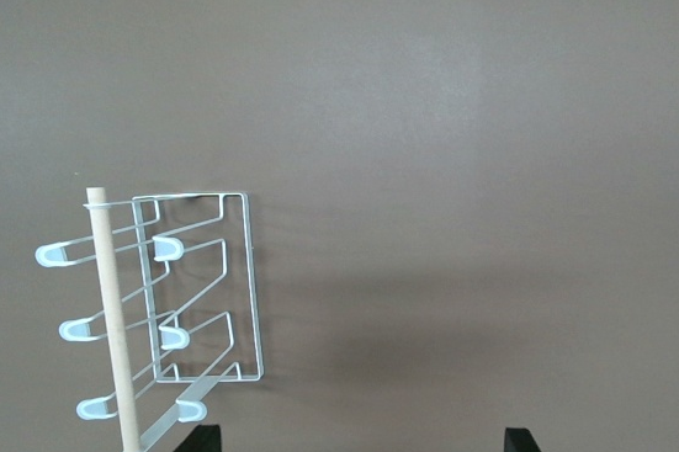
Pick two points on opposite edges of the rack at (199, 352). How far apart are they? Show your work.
True span ≈ 20.1 cm
Edge pixels: (60, 334), (257, 316)
Apparent span = sqrt((257 - 60)^2 + (334 - 316)^2) = 198 px
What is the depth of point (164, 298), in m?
0.576
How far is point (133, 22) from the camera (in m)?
0.519
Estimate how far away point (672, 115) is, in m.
0.514
